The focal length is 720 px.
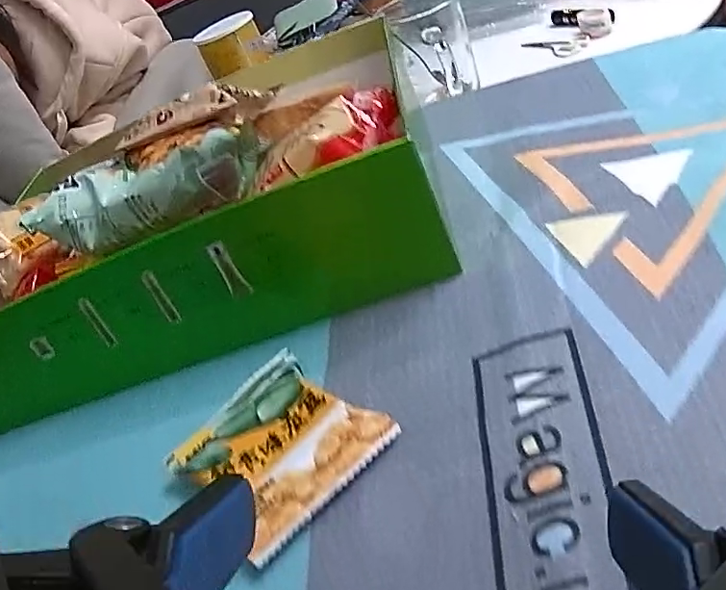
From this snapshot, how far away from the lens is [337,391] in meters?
0.28

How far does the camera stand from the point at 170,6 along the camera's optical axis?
2.23 metres

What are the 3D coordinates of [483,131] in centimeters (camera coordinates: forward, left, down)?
(40.4, -6.9, -9.5)

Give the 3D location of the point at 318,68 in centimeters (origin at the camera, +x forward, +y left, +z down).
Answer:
(45.4, 3.1, -14.8)

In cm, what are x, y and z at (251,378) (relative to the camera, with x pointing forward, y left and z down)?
(28.6, 4.5, 3.3)

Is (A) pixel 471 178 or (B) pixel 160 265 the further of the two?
(A) pixel 471 178

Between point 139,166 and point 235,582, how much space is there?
0.673 feet

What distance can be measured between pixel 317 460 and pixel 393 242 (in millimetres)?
102

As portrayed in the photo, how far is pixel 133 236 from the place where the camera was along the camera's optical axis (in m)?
0.34

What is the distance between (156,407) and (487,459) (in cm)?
16.6

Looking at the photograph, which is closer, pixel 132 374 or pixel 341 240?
pixel 341 240

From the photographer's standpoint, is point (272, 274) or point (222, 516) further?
point (272, 274)

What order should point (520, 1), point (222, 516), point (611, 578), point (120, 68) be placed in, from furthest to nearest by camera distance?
point (120, 68)
point (520, 1)
point (611, 578)
point (222, 516)

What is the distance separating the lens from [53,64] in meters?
0.74

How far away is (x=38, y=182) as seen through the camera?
481 millimetres

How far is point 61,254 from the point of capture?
1.195 ft

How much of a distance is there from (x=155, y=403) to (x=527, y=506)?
0.19 m

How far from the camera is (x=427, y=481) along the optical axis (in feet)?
0.76

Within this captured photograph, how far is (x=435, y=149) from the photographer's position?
40.9cm

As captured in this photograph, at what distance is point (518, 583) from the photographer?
188 millimetres

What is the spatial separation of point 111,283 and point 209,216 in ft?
0.19

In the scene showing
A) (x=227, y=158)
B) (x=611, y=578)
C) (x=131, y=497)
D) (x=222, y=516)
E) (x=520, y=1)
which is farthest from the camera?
(x=520, y=1)

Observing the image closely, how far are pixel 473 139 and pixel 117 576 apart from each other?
1.169ft
